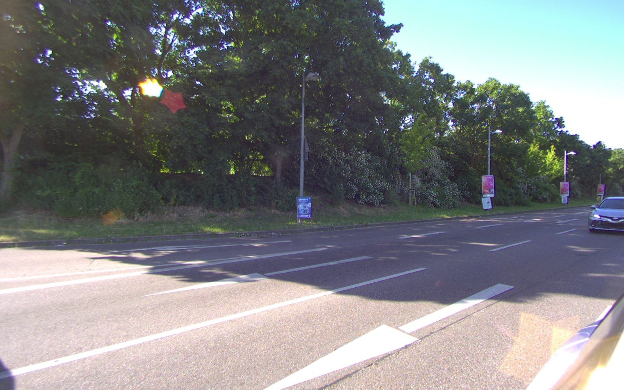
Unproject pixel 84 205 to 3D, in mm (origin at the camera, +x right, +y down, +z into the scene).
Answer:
(-7943, 476, 11452)

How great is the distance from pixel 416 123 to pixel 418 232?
1237 centimetres

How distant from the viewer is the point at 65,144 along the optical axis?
14.4m

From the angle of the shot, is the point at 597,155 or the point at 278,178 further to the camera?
the point at 597,155

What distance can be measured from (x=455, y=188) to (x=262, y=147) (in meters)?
20.8

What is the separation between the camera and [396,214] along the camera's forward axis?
19.1m

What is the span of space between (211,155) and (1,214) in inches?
278

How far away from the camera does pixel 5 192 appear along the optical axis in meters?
10.9

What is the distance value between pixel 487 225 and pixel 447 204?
888cm

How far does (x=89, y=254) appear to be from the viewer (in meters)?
7.58

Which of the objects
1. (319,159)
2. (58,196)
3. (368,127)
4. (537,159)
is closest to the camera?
(58,196)

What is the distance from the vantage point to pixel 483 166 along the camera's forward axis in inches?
1362

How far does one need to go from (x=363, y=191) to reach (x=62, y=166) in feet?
49.8

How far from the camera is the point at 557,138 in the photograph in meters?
49.0

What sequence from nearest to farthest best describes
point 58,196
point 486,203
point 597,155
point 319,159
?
point 58,196
point 319,159
point 486,203
point 597,155

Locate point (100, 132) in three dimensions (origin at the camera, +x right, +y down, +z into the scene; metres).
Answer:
(-9.91, -2.71, 15.45)

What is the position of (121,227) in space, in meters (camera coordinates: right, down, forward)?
(-6.22, 1.17, 10.74)

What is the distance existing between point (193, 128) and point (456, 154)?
25.6 metres

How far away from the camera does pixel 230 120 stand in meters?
13.1

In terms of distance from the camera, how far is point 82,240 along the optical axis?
30.1 feet

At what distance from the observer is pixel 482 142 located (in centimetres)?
3041

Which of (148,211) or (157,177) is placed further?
(157,177)

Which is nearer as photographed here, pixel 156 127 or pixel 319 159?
pixel 156 127
